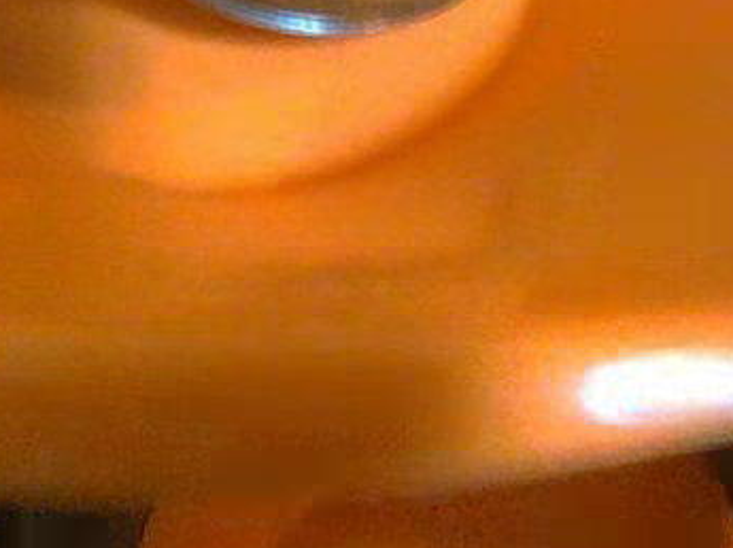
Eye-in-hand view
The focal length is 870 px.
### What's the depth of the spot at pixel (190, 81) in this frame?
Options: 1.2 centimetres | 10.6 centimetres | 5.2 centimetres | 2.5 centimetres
10.6 centimetres

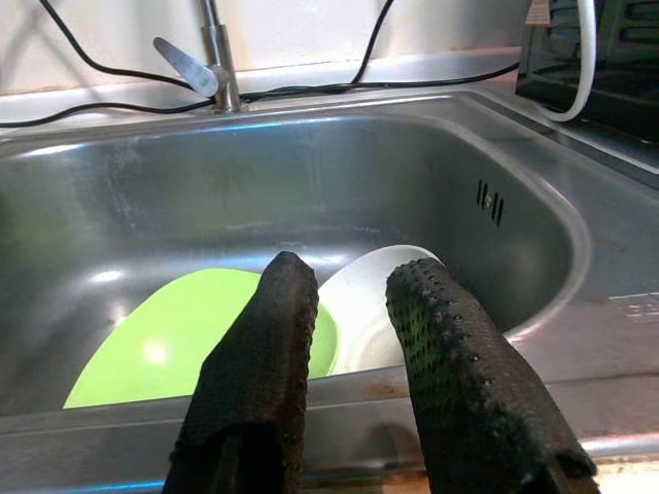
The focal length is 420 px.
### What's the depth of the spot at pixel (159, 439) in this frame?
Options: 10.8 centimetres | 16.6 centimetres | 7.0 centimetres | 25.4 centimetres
10.8 centimetres

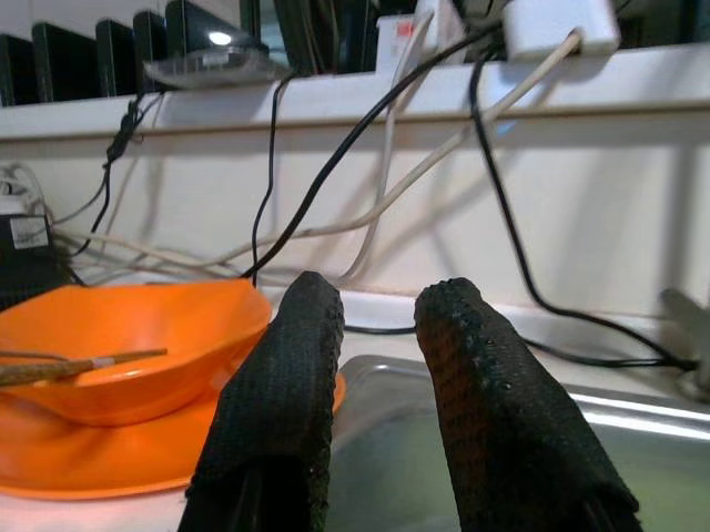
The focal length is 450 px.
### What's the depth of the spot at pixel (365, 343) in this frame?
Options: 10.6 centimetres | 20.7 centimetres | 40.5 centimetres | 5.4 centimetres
40.5 centimetres

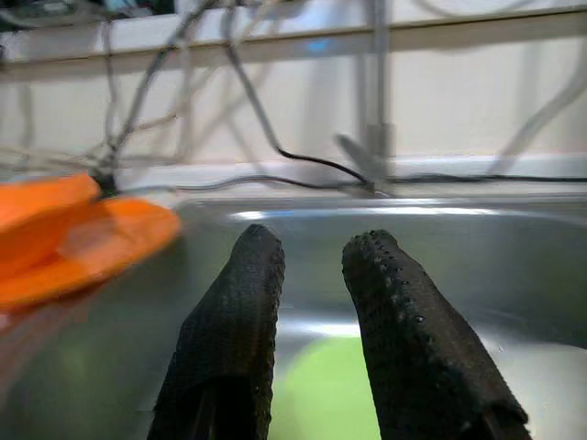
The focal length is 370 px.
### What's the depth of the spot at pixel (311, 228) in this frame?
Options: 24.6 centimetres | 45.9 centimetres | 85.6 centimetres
45.9 centimetres

